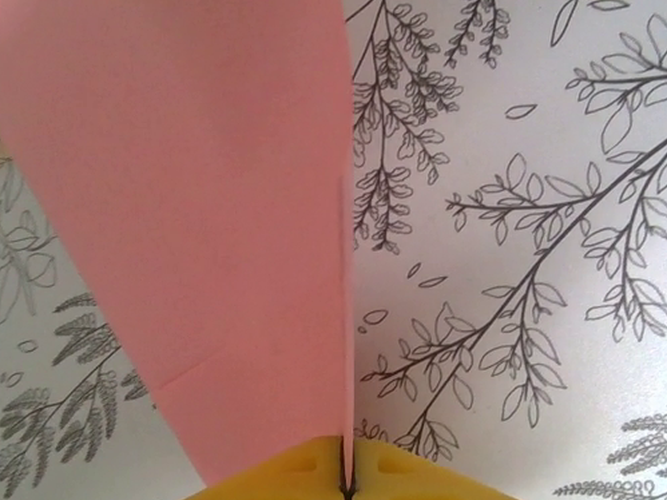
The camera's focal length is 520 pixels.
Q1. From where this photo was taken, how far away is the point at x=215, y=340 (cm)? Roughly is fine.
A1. around 12cm

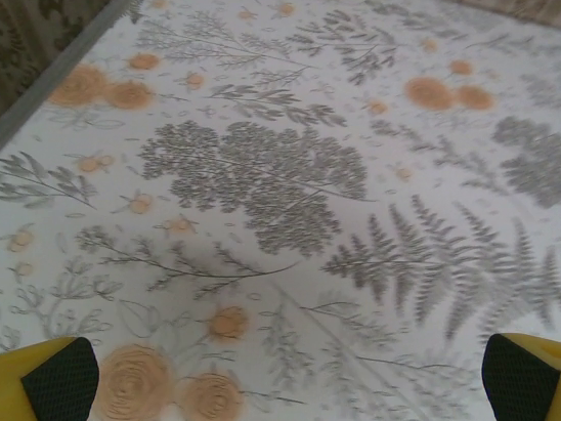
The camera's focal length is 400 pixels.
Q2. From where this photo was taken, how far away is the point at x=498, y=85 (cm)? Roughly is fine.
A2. around 35cm

